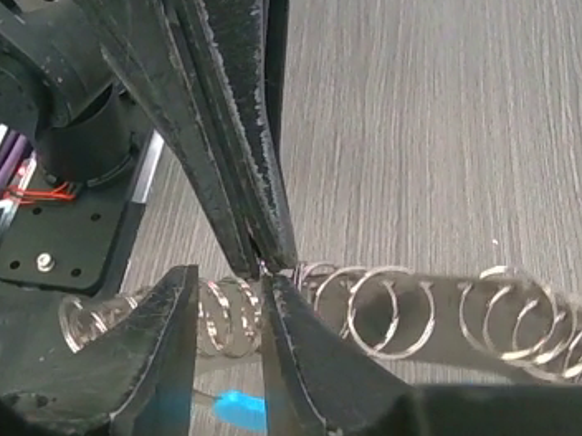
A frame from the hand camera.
Is pixel 167,260 nearer to the camera than pixel 60,38, or the other way round? Tell me briefly.
Should be pixel 60,38.
Is pixel 438,18 nearer to the camera than pixel 518,233, or the other way round? Tell me briefly.
Should be pixel 518,233.
Is pixel 432,101 nearer to the camera than pixel 190,169, or the other way round? Tell me briefly.
Should be pixel 190,169.
camera to pixel 392,139 distance pls
I need it in inches. Tell me briefly.
17.2 inches.
